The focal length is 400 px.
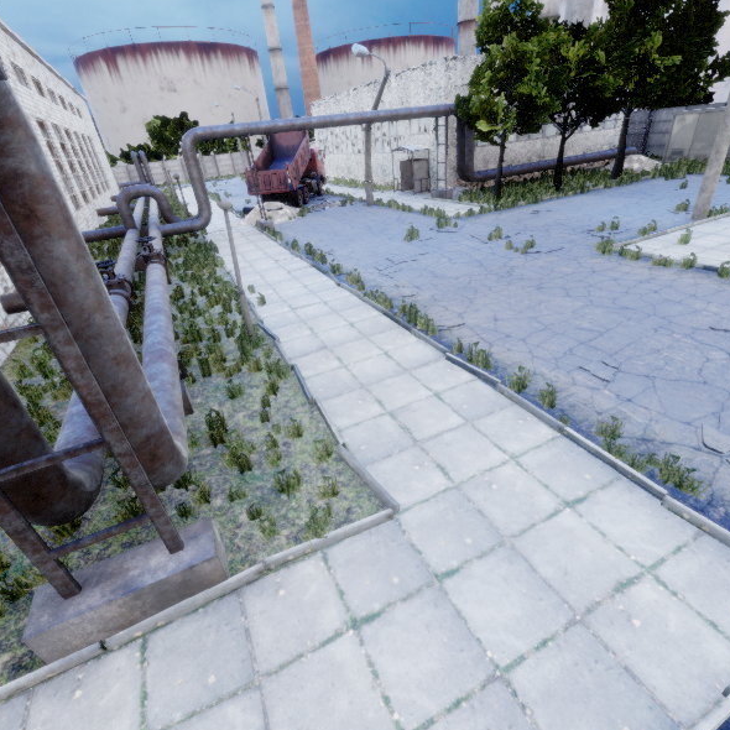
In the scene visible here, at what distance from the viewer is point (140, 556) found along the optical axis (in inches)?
169

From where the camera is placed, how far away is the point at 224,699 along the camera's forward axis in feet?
11.7

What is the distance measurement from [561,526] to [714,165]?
17.9 metres

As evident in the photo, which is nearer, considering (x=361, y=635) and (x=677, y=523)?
(x=361, y=635)

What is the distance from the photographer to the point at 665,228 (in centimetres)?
1557

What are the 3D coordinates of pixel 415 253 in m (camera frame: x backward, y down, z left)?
(-15.93, -4.47, -2.02)

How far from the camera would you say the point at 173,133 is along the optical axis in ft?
223

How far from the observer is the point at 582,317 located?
31.3ft

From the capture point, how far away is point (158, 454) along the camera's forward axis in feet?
13.6

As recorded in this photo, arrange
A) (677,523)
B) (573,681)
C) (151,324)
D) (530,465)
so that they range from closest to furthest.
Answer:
(573,681), (677,523), (530,465), (151,324)

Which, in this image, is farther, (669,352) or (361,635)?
(669,352)

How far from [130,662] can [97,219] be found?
35.7 m

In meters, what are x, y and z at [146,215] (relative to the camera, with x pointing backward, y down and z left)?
(-32.99, -12.23, 17.93)

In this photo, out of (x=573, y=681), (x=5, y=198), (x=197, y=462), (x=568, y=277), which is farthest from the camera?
(x=568, y=277)

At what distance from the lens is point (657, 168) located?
26485 mm

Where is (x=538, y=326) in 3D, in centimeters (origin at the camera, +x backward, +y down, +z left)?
(-938, -92, -414)

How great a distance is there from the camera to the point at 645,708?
3.20 meters

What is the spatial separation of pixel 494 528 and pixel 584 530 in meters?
1.04

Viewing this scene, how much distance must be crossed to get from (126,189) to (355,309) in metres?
16.1

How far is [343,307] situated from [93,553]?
8289 millimetres

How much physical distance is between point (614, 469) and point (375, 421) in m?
3.60

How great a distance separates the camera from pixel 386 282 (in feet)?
43.4

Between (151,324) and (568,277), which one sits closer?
(151,324)
